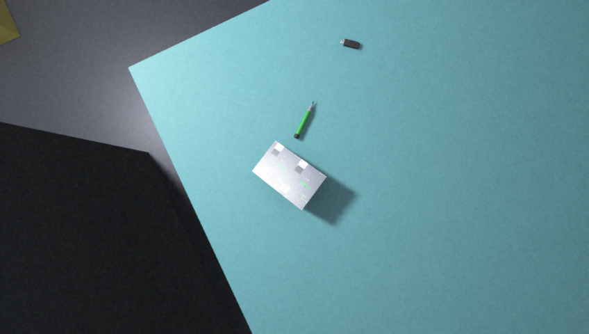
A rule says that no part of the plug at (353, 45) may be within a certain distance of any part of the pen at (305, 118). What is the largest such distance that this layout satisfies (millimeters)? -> 139
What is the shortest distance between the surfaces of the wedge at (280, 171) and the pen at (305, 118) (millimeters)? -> 29
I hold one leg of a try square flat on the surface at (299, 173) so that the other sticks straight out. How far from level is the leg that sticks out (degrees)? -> 67
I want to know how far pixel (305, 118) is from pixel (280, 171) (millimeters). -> 125
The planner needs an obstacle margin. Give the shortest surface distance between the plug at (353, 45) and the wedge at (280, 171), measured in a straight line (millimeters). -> 255
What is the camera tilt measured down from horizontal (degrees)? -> 87
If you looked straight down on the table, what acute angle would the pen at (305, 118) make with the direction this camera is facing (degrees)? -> 25
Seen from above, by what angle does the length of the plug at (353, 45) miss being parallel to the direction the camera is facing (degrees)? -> 76
